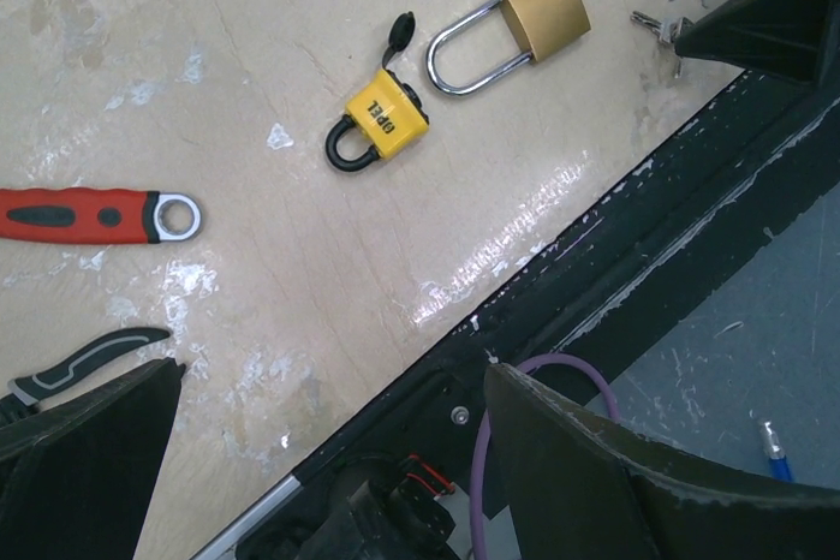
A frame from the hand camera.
(1) Imagine looking back at the camera from the far side of the scene. Would the yellow padlock located at (386, 115) be on your right or left compared to the brass padlock located at (553, 31)?
Solution: Right
(2) Does a leftward nudge carry the brass padlock located at (553, 31) toward the centre or away from the centre of the image?
Solution: Toward the centre
